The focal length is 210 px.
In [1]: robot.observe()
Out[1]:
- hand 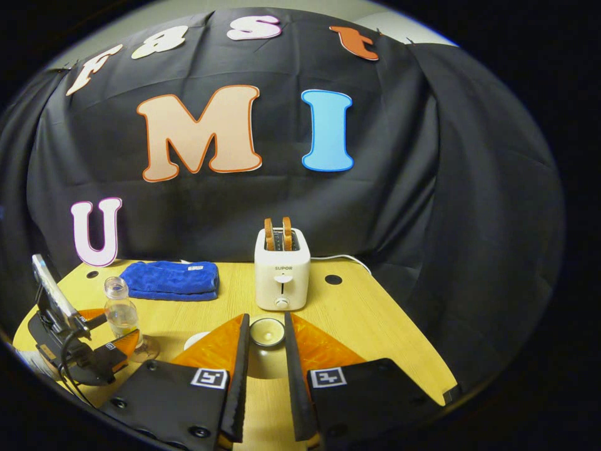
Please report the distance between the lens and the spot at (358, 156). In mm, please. around 595 millimetres
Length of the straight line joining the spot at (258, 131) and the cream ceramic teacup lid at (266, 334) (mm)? around 581 millimetres
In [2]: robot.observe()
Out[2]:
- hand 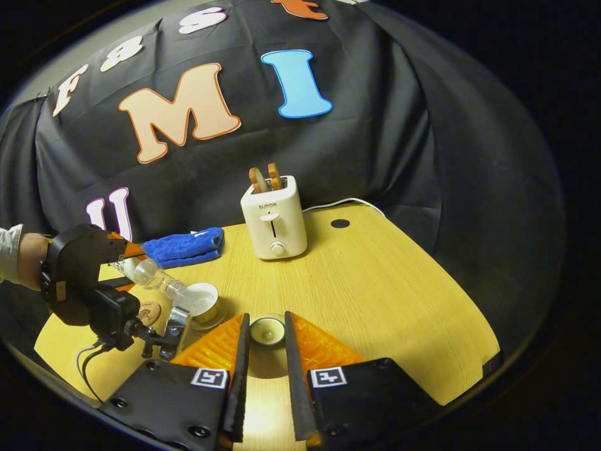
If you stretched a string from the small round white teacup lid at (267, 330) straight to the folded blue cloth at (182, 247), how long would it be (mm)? around 525 millimetres
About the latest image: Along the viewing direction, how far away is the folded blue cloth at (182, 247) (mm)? around 530 millimetres
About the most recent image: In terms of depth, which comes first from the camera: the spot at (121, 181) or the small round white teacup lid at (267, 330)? the small round white teacup lid at (267, 330)
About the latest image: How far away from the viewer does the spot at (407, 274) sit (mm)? around 334 millimetres
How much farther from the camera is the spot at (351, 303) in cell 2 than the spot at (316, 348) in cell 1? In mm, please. 205 millimetres
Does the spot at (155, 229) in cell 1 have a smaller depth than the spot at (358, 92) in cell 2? nope
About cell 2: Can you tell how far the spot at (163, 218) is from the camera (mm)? around 656 millimetres
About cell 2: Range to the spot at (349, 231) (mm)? around 525 millimetres
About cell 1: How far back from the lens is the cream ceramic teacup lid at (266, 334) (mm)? around 123 millimetres
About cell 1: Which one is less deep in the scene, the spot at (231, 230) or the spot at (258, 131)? the spot at (258, 131)
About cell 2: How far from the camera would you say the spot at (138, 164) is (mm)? around 525 millimetres
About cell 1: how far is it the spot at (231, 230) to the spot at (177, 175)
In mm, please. around 278 millimetres
